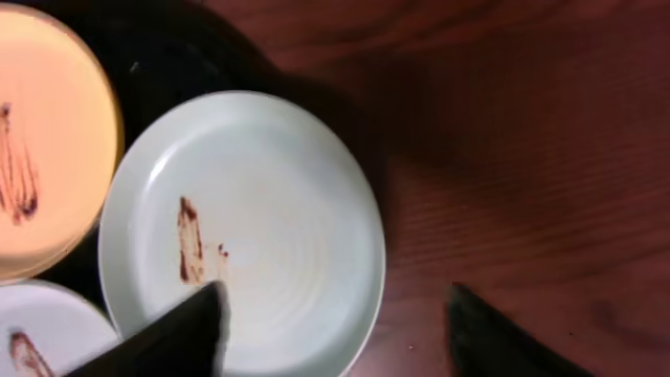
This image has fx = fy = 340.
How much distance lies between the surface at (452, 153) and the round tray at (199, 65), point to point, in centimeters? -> 18.5 centimetres.
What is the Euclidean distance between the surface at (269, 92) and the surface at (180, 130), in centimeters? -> 6.4 centimetres.
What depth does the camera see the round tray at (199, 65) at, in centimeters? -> 23.9 centimetres.
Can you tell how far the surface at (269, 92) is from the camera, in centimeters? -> 23.5 centimetres.
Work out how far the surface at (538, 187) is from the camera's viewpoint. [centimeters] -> 21.5 centimetres.
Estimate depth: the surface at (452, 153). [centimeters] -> 22.1 centimetres.
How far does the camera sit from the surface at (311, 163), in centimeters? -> 20.7 centimetres.
